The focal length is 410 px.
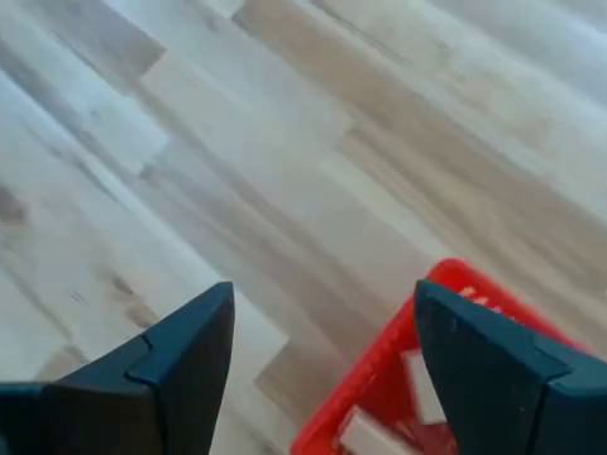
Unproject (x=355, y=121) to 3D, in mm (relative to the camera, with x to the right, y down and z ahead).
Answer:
(33, -66, 259)

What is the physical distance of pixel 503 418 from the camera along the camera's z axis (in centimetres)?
6.9

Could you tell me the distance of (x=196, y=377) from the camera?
76 mm

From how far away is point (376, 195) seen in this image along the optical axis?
0.248 metres

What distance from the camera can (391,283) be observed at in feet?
0.776

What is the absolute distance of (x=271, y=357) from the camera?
23.4cm

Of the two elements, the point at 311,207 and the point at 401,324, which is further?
the point at 311,207

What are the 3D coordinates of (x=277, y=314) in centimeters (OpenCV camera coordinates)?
(-1.5, 5.0, 23.9)

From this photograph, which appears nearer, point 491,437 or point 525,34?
point 491,437

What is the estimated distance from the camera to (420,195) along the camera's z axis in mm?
246

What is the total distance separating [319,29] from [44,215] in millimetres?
221

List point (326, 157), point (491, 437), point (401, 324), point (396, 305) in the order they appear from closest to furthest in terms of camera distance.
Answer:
point (491, 437)
point (401, 324)
point (396, 305)
point (326, 157)

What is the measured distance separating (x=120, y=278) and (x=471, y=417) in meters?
0.226

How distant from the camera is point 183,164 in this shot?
0.265 m

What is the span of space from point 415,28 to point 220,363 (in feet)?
0.840

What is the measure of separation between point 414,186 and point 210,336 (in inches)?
7.50

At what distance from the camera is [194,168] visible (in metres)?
0.263

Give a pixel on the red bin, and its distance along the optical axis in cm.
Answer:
(390, 370), 19.2 cm
